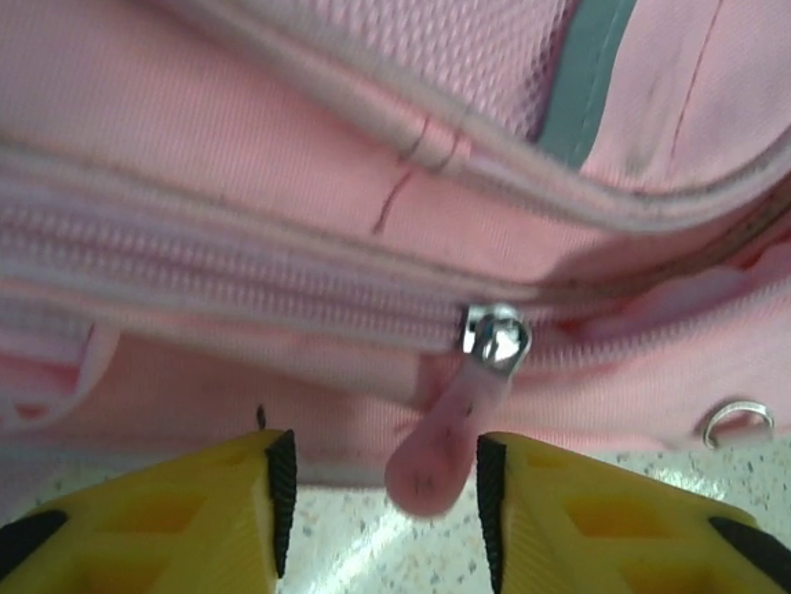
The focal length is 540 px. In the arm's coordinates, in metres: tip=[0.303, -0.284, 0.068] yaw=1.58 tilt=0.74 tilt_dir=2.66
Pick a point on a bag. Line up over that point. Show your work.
Bag: at (283, 98)
Spot straight below the gripper: (355, 445)
Gap right in the picture ≈ -0.024 m
Gap up in the picture ≈ 0.054 m
Picture right, in the arm's axes = (cos(yaw), sin(yaw)) = (cos(1.58), sin(1.58)) = (-0.009, 1.000)
Picture up, in the arm's axes = (-sin(yaw), cos(yaw)) = (-1.000, -0.009)
Move = gap right · picture right + gap up · picture up = -0.024 · (-0.009, 1.000) + 0.054 · (-1.000, -0.009) = (-0.054, -0.024) m
New position = tip + move = (0.303, -0.284) + (-0.054, -0.024) = (0.249, -0.308) m
Length of the move = √((-0.054)² + (-0.024)²) = 0.059 m
Lined up already (within 0.02 m)? 0.059 ≥ 0.02, so no
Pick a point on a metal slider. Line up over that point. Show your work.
Metal slider: at (491, 341)
Spot straight below the gripper: (355, 445)
Gap right in the picture ≈ 0.016 m
Gap up in the picture ≈ 0.020 m
Picture right, in the arm's axes = (cos(yaw), sin(yaw)) = (cos(1.58), sin(1.58)) = (-0.009, 1.000)
Picture up, in the arm's axes = (-sin(yaw), cos(yaw)) = (-1.000, -0.009)
Move = gap right · picture right + gap up · picture up = 0.016 · (-0.009, 1.000) + 0.020 · (-1.000, -0.009) = (-0.020, 0.016) m
New position = tip + move = (0.303, -0.284) + (-0.020, 0.016) = (0.283, -0.268) m
Length of the move = √((-0.020)² + 0.016²) = 0.026 m
Lined up already (within 0.02 m)? 0.026 ≥ 0.02, so no
